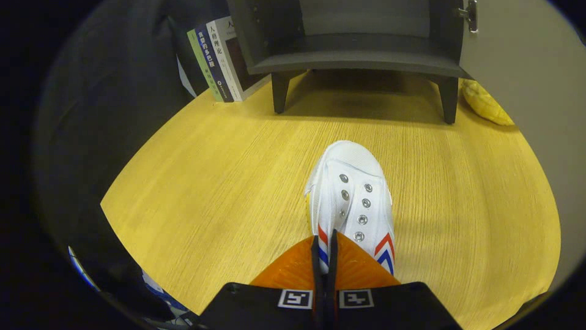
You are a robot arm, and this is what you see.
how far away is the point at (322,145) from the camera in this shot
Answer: 30.5 cm.
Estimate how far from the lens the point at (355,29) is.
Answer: 36.4 cm.
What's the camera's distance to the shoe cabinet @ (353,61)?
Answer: 23.3 cm.
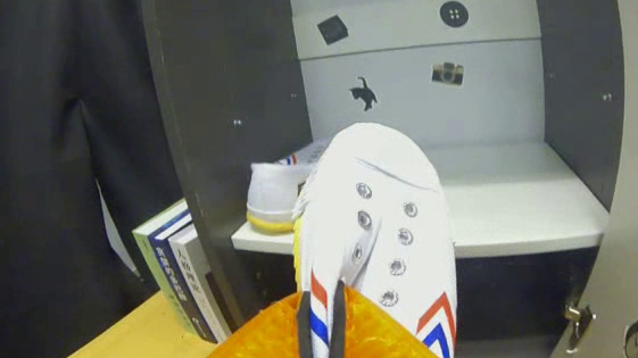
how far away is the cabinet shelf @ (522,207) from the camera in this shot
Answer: 30.3 cm.
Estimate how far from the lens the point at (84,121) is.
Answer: 87.0 cm.
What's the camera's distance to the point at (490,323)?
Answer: 37.2 cm.
